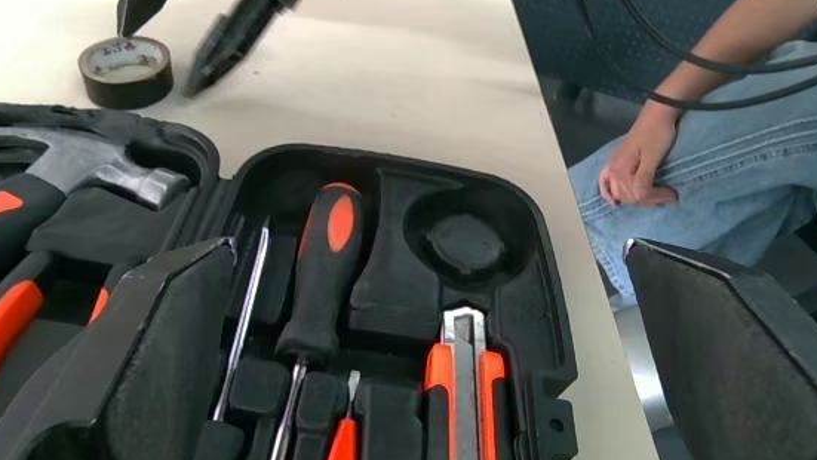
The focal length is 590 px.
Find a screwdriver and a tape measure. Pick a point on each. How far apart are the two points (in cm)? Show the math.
Screwdriver: at (328, 255), depth ≈ 23.6 cm
Tape measure: at (126, 71), depth ≈ 32.1 cm
Difference in the image plane ≈ 15.4 cm
Depth difference = 32.1 - 23.6 = 8.5 cm
Total distance = sqrt(difference in the image plane^2 + depth difference^2) = sqrt(15.4^2 + 8.5^2) = 17.6 cm
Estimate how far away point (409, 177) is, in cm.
27.7
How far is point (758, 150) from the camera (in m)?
0.704
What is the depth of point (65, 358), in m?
0.064
